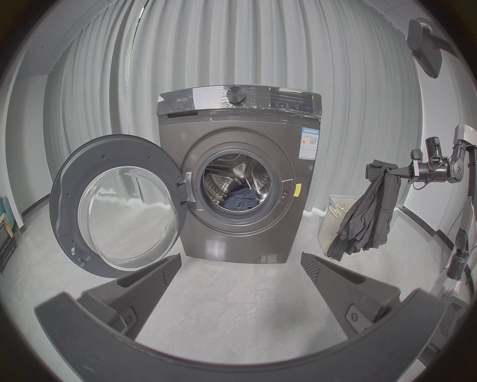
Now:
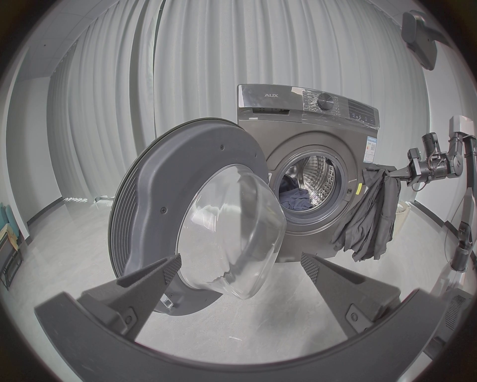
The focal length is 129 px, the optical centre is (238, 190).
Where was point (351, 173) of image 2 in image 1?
[284, 172]
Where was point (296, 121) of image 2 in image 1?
[206, 120]
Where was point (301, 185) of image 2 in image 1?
[251, 185]
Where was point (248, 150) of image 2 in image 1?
[135, 154]
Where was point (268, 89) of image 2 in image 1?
[180, 94]
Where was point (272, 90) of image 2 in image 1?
[183, 94]
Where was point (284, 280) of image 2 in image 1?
[222, 280]
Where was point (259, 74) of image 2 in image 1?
[218, 75]
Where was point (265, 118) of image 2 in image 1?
[178, 121]
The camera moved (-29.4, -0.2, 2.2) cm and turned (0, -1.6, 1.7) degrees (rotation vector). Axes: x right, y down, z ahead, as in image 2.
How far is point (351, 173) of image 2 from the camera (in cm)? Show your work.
In image 1: (284, 172)
Lens distortion: too large to triangulate
Estimated depth ~ 43.2 cm
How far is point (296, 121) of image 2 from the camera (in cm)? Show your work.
In image 1: (206, 120)
Lens distortion: too large to triangulate
Estimated depth ~ 37.3 cm
